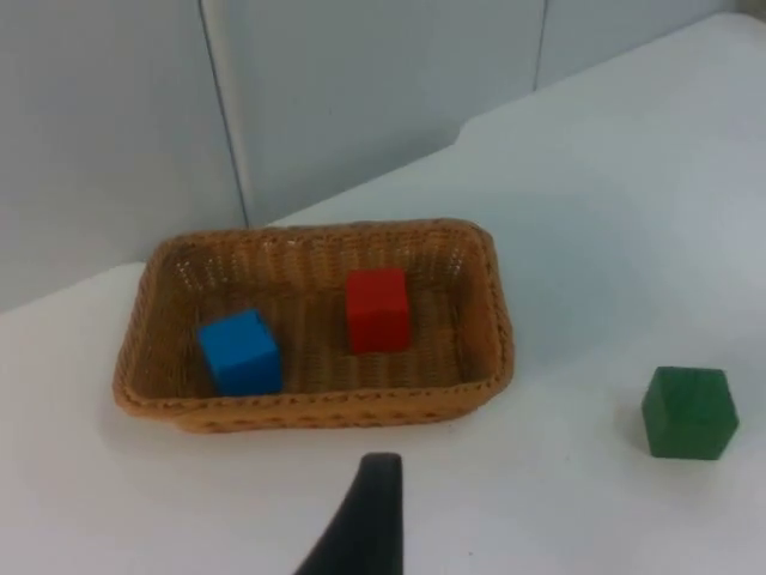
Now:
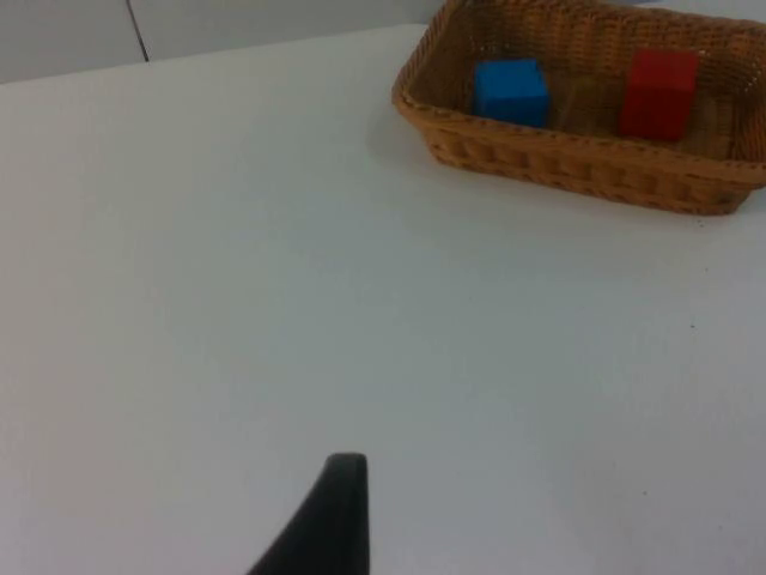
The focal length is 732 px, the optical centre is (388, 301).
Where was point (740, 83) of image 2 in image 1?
[446, 272]
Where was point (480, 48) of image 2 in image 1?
[199, 288]
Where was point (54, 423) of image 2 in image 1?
out of view
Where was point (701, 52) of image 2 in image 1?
[406, 252]
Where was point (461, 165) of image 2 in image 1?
[210, 430]
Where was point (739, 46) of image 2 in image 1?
[436, 242]
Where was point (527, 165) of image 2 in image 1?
[276, 419]
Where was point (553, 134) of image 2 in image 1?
[292, 398]
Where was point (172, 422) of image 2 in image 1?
out of view
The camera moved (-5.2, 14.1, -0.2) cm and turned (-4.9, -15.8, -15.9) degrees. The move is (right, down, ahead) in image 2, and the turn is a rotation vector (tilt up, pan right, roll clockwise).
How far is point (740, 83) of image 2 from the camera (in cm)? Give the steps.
Match in image 1: (446, 272)
Lens distortion: small
Corrected for the turn = (446, 272) rotated by (4.9, 15.8, 15.9) degrees = (673, 253)
Disparity in y = 253 - 83 = 170 px
Pixels from centre = 253 - 301 = -48 px
Depth = (focal length * move down - pixels from centre * move ahead) / disparity = (732 * 14.1 - (-48) * (-0.2)) / 170 = (10321.2 - 9.6) / 170 = 10311.6 / 170 = 60.7 cm
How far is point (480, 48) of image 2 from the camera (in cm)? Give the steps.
Match in image 1: (199, 288)
Lens distortion: small
Corrected for the turn = (199, 288) rotated by (4.9, 15.8, 15.9) degrees = (421, 204)
Disparity in y = 204 - 48 = 156 px
Pixels from centre = 204 - 301 = -97 px
Depth = (focal length * move down - pixels from centre * move ahead) / disparity = (732 * 14.1 - (-97) * (-0.2)) / 156 = (10321.2 - 19.4) / 156 = 10301.8 / 156 = 66.0 cm
